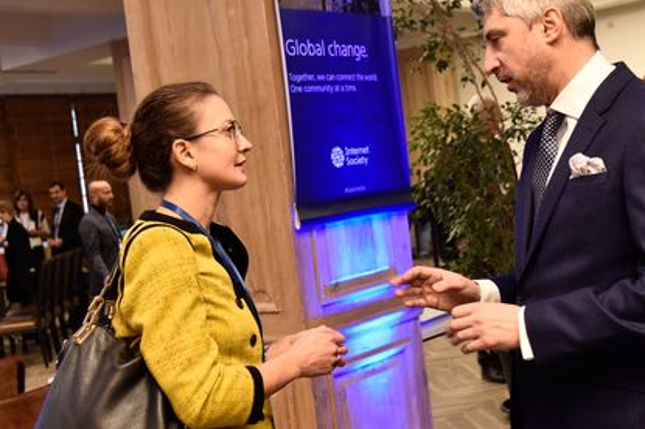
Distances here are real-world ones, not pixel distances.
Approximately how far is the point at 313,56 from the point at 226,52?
0.34 m

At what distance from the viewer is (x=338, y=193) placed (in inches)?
140

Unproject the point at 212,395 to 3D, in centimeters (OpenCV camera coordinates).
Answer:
(-20, 33, 165)

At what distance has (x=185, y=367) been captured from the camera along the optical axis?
1638 mm

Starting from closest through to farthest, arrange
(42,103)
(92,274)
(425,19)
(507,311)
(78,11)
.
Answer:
1. (507,311)
2. (425,19)
3. (92,274)
4. (78,11)
5. (42,103)

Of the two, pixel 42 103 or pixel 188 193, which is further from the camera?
pixel 42 103

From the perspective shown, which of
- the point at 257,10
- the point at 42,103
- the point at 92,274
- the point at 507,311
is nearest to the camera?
the point at 507,311

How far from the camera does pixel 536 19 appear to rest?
166 centimetres

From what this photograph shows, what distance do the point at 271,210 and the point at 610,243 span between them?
1.99 meters

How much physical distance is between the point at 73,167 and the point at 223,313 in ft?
51.5

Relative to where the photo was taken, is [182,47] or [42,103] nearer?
[182,47]

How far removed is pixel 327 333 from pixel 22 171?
15312 millimetres

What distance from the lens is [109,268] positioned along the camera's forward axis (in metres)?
7.88

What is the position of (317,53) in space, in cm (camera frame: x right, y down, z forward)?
(-2, -63, 354)

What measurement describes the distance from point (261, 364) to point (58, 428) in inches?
16.0

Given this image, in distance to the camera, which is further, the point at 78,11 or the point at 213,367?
the point at 78,11

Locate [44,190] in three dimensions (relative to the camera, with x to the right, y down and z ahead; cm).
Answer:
(-506, -44, 1646)

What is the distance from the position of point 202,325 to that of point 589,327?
69cm

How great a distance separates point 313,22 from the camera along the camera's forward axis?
11.5ft

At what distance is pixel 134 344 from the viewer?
1.69 m

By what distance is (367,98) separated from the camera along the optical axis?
3.79 metres

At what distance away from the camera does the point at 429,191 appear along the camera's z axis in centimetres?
499

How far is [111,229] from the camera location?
7.71 metres
